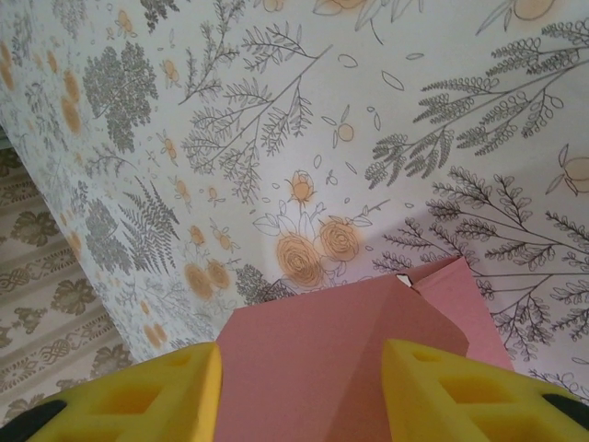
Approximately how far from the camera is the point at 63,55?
1.151 feet

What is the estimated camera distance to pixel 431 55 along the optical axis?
14.6 cm

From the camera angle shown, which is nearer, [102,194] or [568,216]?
[568,216]

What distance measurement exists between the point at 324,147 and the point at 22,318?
0.655 m

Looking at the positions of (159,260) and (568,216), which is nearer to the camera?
(568,216)

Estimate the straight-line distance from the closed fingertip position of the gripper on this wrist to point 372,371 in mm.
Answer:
23

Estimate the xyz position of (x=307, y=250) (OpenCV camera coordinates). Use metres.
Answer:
(0.007, 0.020, 0.237)

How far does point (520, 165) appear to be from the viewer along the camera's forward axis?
14.1 centimetres

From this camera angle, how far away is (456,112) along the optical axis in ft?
0.487

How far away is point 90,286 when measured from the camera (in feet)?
2.206

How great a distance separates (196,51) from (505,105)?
185 millimetres

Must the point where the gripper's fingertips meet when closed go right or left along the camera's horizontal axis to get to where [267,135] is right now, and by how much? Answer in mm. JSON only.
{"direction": "left", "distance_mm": 19}

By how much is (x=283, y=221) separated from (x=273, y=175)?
32mm

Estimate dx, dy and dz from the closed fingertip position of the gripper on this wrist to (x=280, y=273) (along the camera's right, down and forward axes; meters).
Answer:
(-0.014, 0.003, 0.171)

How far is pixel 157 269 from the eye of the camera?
0.403 metres

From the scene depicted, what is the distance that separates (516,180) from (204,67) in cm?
19.2

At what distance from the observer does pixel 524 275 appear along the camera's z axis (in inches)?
6.12

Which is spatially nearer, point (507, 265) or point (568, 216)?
point (568, 216)

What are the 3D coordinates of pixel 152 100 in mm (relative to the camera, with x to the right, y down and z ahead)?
(-115, -95, 284)

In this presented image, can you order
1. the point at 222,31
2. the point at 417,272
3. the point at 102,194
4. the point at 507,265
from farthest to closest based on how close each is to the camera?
the point at 102,194 > the point at 222,31 > the point at 417,272 > the point at 507,265

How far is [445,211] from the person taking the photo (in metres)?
0.167

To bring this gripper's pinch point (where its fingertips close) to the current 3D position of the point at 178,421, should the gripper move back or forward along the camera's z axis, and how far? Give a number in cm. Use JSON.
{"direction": "back", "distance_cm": 3.1}

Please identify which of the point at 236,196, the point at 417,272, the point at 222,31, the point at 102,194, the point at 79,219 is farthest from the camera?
the point at 79,219

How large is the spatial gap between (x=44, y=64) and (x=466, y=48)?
17.24 inches

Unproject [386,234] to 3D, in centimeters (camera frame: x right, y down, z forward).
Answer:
(4.8, 0.7, 19.3)

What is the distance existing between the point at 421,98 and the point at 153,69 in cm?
20.7

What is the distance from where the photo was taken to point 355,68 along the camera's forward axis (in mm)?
168
